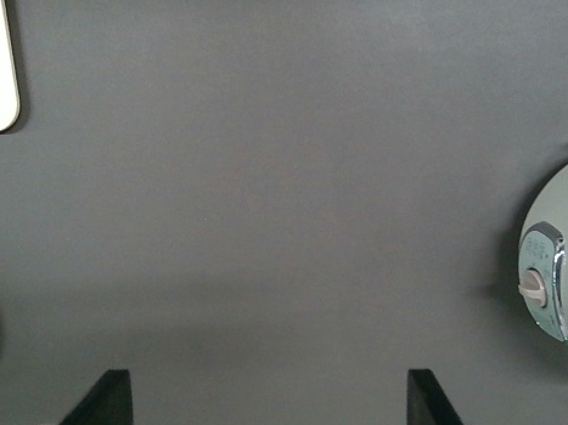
Tell me the distance from the viewpoint to the spot at (450, 228). Round it.
55 cm.
Depth estimate for the spot at (136, 68), please. Round it.
54 cm.
Which sits in front relative to the camera, the spot at (152, 101) or the spot at (37, 408)?
The spot at (152, 101).
Tell me how far into the scene the spot at (384, 253) sits, measured from the camera. Round it.
56 cm.
I'd like the distance from the camera to the spot at (516, 275). Round it.
55 cm.
